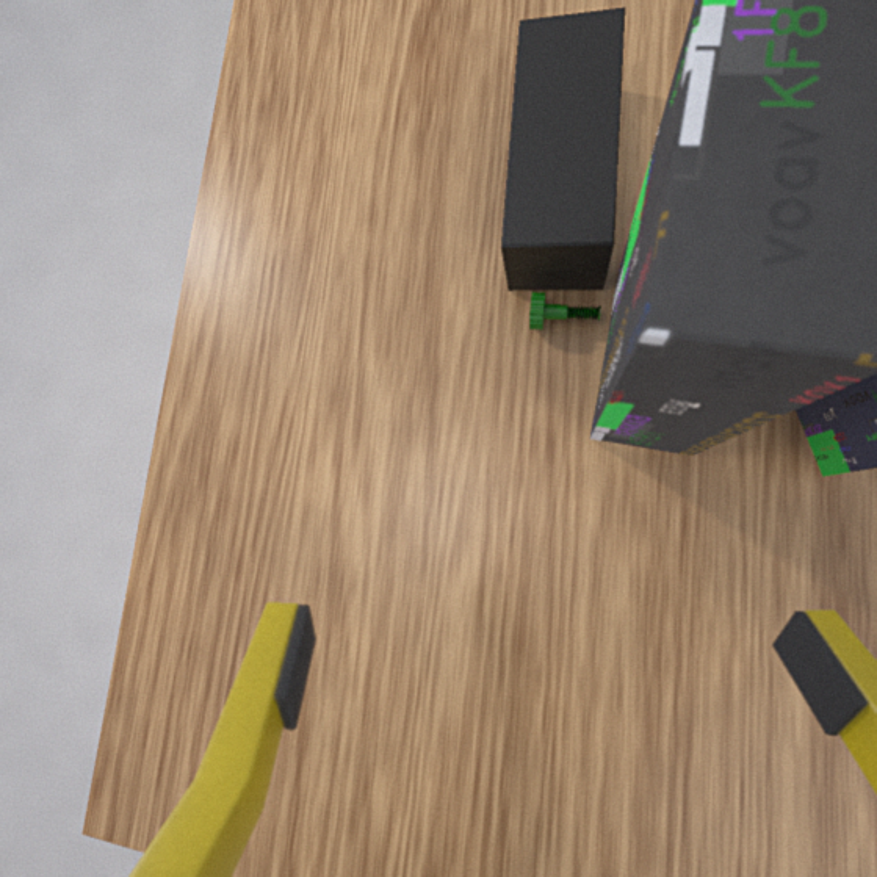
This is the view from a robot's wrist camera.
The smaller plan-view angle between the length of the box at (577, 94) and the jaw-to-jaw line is 85°.
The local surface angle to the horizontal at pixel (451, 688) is 0°.
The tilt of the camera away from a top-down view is 15°.
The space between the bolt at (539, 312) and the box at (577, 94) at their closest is 0.4 centimeters.
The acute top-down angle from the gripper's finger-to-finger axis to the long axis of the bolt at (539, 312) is 6°.
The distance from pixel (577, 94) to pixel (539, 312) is 7.6 centimeters.
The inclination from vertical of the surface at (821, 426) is 0°.
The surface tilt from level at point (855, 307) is 0°.
